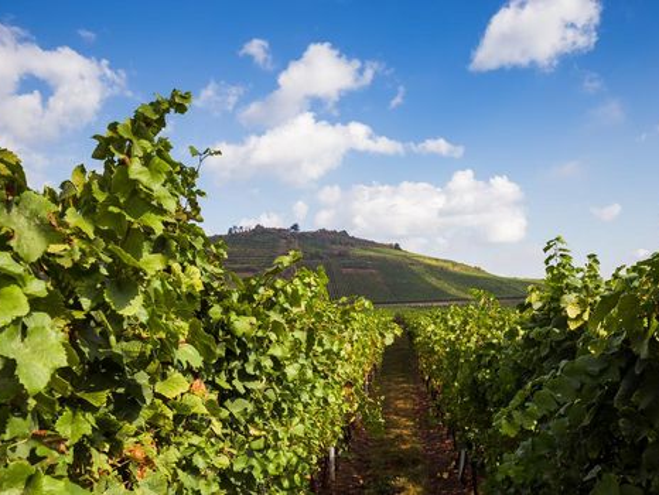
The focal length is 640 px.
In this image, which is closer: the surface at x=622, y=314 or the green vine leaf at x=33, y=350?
The green vine leaf at x=33, y=350 is nearer the lens.
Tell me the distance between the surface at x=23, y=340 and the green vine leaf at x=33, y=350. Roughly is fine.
approx 3 centimetres
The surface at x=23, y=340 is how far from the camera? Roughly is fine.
Its depth is about 117 centimetres.
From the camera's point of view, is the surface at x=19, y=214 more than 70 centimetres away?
Yes.
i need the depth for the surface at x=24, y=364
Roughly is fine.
Roughly 113 centimetres.
